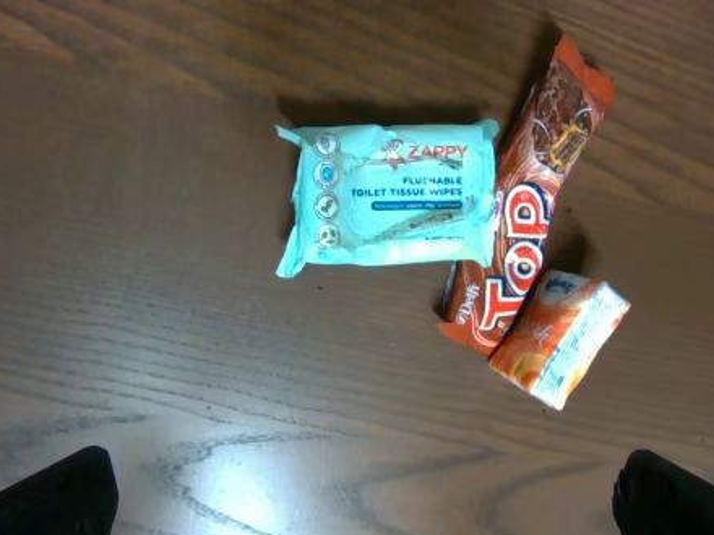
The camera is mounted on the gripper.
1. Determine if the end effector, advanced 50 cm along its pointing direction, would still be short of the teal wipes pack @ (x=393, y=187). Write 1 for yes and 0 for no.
0
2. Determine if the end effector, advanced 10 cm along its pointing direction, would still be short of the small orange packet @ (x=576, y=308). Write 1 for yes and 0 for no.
1
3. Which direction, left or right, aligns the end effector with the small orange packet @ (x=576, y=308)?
Going by the photo, right.
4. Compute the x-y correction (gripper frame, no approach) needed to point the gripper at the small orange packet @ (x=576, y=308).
Move 11.6 cm right and 6.1 cm down.
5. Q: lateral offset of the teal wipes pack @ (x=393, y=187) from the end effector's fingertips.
Should be 1.6 cm right.
